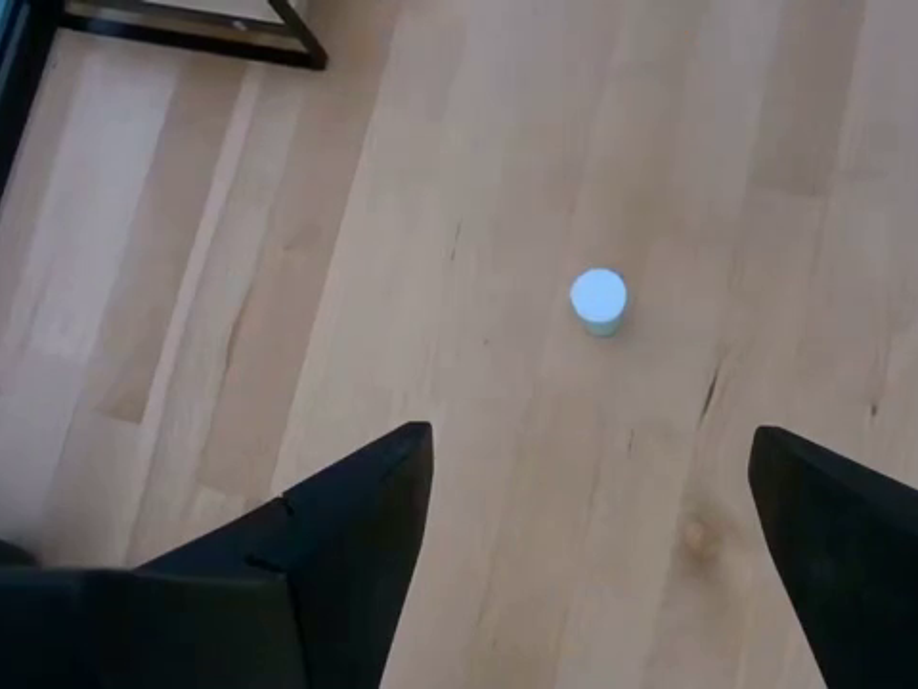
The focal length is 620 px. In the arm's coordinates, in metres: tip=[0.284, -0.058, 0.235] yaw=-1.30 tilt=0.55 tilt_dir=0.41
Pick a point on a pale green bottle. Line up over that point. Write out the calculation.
Pale green bottle: pixel (599, 301)
Going straight down, the gripper lands at: (593, 467)
Offset right in the picture: about 0.004 m
Offset up in the picture: about 0.078 m
Picture right, in the arm's axes = (cos(yaw), sin(yaw)) = (cos(-1.30), sin(-1.30)) = (0.267, -0.964)
Picture up, in the arm's axes = (-sin(yaw), cos(yaw)) = (0.964, 0.267)
Move = offset right * picture right + offset up * picture up = 0.004 * (0.267, -0.964) + 0.078 * (0.964, 0.267) = (0.076, 0.017) m
Target = tip + move = (0.284, -0.058) + (0.076, 0.017) = (0.360, -0.041) m
Distance to move = sqrt(0.076^2 + 0.017^2) = 0.078 m
Lined up to begin with (within 0.02 m)? 0.078 >= 0.02, so no
